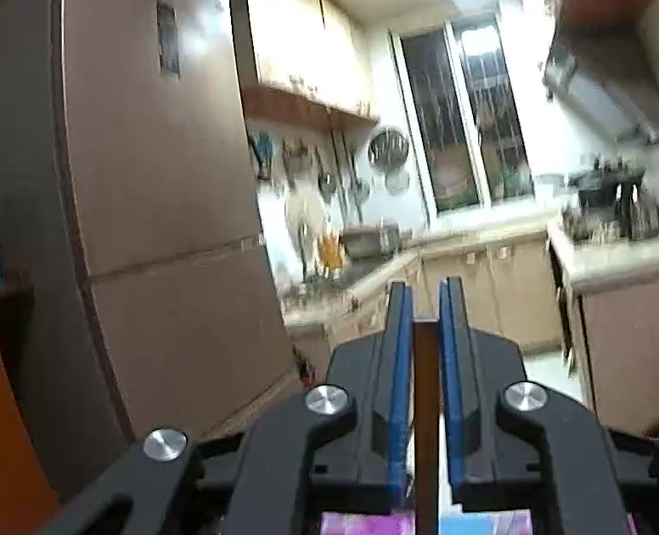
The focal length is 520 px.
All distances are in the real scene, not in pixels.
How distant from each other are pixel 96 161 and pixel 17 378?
1.841 ft

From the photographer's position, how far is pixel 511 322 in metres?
2.924

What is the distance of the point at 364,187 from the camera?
11.551 feet

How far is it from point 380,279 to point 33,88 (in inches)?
70.79

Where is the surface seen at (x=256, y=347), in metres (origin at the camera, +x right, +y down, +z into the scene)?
(-0.174, 0.190, 1.209)

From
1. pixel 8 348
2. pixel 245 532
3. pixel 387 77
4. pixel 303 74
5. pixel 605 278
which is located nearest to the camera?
pixel 245 532

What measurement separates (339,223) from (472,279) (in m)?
0.919

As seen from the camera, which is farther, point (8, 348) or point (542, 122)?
point (542, 122)

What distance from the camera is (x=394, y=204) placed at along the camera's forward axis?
3474 millimetres

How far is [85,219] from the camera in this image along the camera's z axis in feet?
2.702

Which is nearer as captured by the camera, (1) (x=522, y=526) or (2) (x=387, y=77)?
(1) (x=522, y=526)

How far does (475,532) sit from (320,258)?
2452 mm

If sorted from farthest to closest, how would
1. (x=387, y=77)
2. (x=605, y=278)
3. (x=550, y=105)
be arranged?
(x=387, y=77) → (x=550, y=105) → (x=605, y=278)

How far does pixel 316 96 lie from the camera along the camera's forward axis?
7.689 ft

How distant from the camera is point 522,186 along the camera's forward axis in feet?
10.815

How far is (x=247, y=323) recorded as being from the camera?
1194 millimetres

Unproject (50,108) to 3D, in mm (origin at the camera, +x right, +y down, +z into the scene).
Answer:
(-520, -256, 819)

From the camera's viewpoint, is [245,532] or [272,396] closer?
[245,532]

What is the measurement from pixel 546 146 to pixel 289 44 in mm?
1904

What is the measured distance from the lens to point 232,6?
181.6 cm

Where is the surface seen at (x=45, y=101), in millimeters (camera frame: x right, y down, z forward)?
(-539, -271, 826)

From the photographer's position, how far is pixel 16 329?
3.214ft

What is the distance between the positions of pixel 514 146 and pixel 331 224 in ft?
4.358
